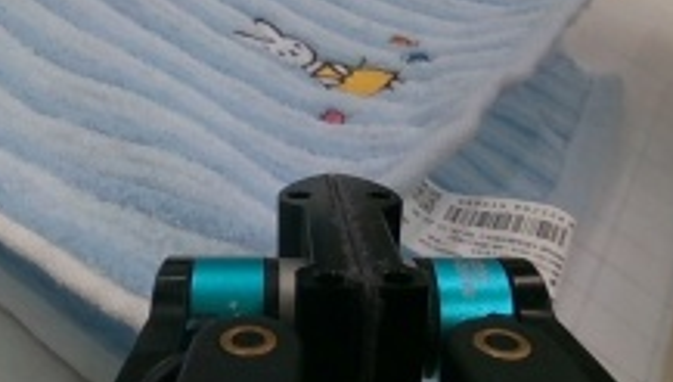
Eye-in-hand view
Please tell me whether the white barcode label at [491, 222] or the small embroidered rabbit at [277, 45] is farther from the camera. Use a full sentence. Of the white barcode label at [491, 222] and the small embroidered rabbit at [277, 45], the one with the larger depth is the small embroidered rabbit.
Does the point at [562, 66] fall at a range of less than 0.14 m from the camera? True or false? False
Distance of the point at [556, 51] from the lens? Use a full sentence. In camera coordinates, the point at [556, 51] has a depth of 33.0 cm.
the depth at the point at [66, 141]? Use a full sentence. The distance from the camera to the point at [66, 141] is 17.4 cm.
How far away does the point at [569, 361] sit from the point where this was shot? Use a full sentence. Looking through the camera, the point at [569, 361] is about 7.1 cm away.
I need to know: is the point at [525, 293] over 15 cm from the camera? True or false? False
